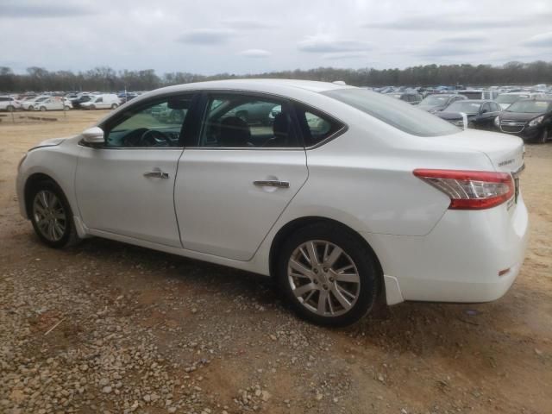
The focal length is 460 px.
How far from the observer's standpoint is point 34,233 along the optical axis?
5.11m

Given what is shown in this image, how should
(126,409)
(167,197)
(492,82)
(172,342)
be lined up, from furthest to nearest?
(492,82), (167,197), (172,342), (126,409)

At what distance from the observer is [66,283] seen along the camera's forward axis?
3826 mm

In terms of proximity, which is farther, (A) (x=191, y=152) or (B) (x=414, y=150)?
(A) (x=191, y=152)

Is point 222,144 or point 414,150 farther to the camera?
point 222,144

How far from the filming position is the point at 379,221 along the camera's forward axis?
2711 mm

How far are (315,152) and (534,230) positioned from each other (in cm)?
366

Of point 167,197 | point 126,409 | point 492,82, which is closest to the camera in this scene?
point 126,409

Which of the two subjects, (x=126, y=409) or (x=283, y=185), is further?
(x=283, y=185)

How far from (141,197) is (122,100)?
4707 cm

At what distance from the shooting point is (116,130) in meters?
4.00

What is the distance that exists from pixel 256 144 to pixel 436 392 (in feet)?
6.25

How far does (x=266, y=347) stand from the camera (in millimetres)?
2938

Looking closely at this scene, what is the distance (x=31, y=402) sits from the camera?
2432 mm

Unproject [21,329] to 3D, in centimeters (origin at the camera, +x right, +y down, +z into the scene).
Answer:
(-172, 83, 313)

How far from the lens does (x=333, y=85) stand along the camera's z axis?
366cm

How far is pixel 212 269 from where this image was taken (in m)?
4.13

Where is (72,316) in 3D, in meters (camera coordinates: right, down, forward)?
(-1.45, 0.78, 3.29)

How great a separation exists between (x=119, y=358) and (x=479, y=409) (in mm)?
2053

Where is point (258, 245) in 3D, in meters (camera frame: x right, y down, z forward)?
(-0.12, 0.27, 3.22)

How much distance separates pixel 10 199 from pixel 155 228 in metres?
4.33

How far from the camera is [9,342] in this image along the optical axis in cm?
297

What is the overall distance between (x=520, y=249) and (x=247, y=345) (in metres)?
1.80
